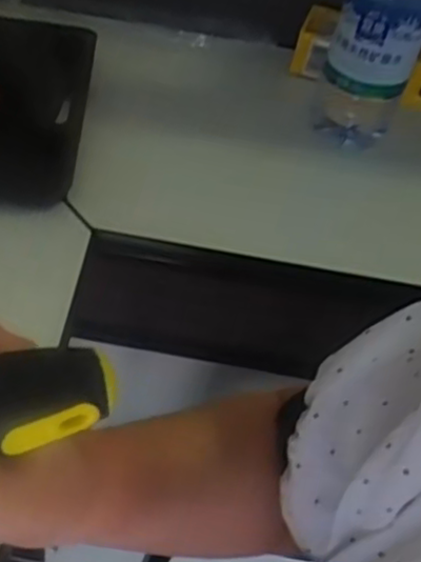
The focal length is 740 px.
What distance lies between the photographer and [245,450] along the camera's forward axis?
37.4cm

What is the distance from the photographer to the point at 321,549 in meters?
0.326

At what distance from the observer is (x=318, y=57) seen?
2.135 ft

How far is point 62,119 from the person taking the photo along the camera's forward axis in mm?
524

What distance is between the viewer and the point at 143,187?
0.591 meters

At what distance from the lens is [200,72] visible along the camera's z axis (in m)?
0.657

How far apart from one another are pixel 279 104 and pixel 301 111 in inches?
0.77

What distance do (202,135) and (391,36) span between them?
153mm

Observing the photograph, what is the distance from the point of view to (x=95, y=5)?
68.7 cm

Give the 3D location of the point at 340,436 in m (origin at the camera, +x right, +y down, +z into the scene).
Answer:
(0.059, 0.072, 0.342)

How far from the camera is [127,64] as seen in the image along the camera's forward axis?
2.082ft

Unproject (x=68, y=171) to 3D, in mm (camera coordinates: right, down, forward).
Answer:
(-98, -74, 508)

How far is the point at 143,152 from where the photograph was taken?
594 mm

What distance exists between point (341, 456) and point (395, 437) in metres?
0.055

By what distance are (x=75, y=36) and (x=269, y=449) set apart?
1.256 ft

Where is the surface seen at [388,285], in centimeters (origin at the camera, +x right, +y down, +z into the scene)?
(11.8, 0.5, 51.8)
